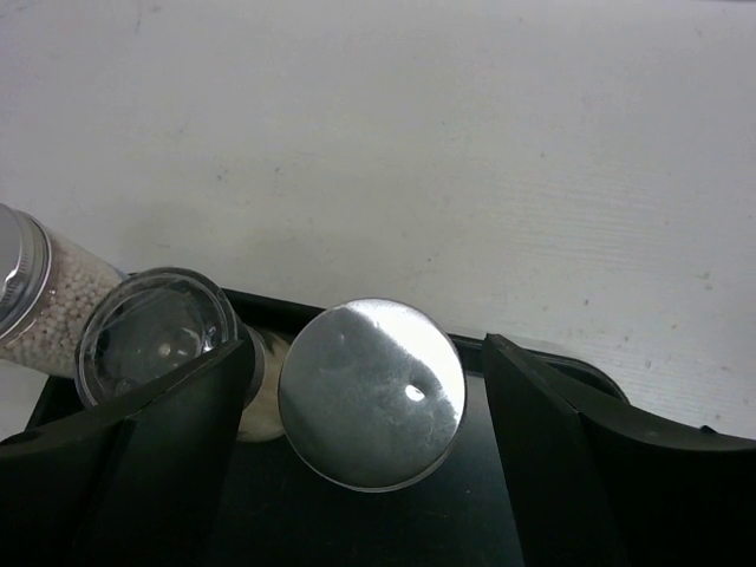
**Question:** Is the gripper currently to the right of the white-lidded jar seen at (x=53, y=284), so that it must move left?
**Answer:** yes

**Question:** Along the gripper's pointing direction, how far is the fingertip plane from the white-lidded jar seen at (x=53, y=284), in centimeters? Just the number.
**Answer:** 3.5

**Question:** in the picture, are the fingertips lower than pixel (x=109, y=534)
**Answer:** no

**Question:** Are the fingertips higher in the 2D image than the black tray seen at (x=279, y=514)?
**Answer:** yes

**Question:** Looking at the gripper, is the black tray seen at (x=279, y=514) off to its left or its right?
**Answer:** left

